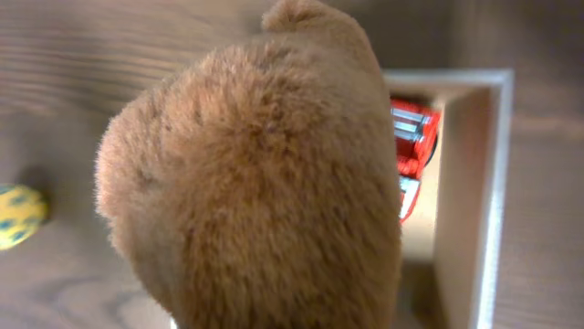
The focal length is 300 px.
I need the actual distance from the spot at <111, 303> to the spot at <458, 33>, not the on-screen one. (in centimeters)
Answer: 44.3 cm.
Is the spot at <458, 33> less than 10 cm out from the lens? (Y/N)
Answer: N.
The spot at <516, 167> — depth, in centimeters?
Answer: 23.7 cm.
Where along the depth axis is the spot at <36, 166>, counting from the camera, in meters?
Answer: 0.343 m.
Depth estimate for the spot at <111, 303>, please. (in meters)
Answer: 0.335 m.
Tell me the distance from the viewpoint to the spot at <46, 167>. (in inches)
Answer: 13.4 in.
